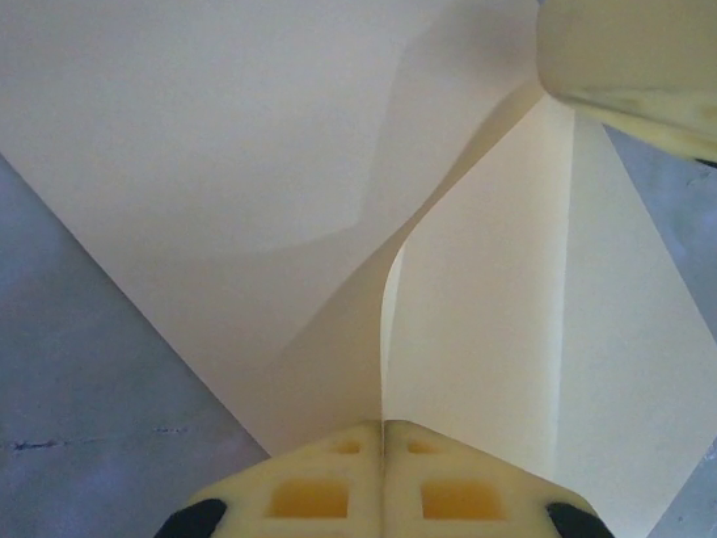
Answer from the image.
Measured from the camera, the closer of the spot at <475, 83> and the spot at <129, 93> is the spot at <129, 93>.
The spot at <349, 247> lies at a distance from the spot at <650, 134> of about 5.4 cm.
The depth at the spot at <650, 134> is 8.2 cm.
By my estimate, the spot at <185, 402> is 8.4 cm from the camera.
The spot at <431, 196> sits 9.9 cm from the camera.
The z-distance from the camera to the spot at <349, 247> is 9.3 cm.
Between the spot at <185, 402> and the spot at <431, 196>, the distance is 5.7 cm.
